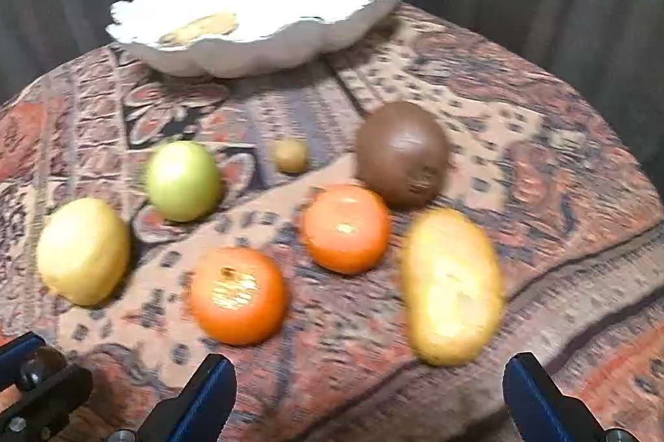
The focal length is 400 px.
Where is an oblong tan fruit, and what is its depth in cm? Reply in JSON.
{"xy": [451, 271], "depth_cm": 17.7}
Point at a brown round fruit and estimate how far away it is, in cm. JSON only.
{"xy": [400, 143], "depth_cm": 20.7}
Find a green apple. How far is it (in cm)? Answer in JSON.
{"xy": [185, 184], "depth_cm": 20.7}
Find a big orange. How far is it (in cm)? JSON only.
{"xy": [235, 294], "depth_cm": 16.8}
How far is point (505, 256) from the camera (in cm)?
21.7
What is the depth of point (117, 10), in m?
0.28
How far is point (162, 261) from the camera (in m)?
0.21
